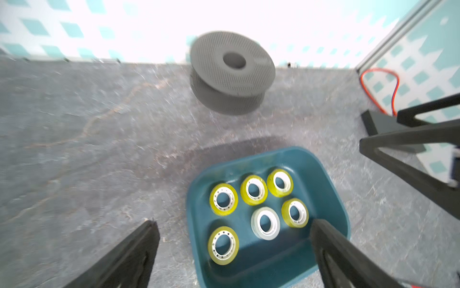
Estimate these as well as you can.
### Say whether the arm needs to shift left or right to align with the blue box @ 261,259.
right

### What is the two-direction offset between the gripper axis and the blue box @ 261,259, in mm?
right 48 mm, down 192 mm

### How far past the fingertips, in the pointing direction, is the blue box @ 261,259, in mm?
88 mm

